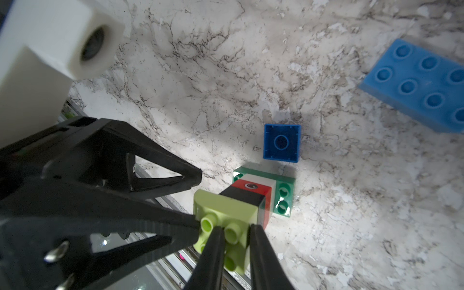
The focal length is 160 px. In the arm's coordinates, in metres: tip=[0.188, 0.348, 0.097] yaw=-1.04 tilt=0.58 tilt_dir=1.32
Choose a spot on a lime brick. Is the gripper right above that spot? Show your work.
Lime brick: at (226, 208)
Where the gripper would land: (270, 187)
Gap right in the image ≈ -0.005 m
Gap up in the image ≈ 0.015 m, after correcting for the viewing angle (in raw pixels, the point is below the landing spot)
Image right, in the arm's axes = (cos(yaw), sin(yaw)) = (cos(-1.04), sin(-1.04)) = (0.506, -0.862)
Image up, in the arm's axes = (-sin(yaw), cos(yaw)) = (0.862, 0.506)
Move = gap right × image right + gap up × image up = -0.005 × (0.506, -0.862) + 0.015 × (0.862, 0.506) = (0.010, 0.012) m
Target = tip + move = (0.188, 0.348) + (0.010, 0.012) = (0.198, 0.360) m
Length of the move = √(0.010² + 0.012²) = 0.016 m
Lined up (within 0.02 m)? 0.016 < 0.02, so yes
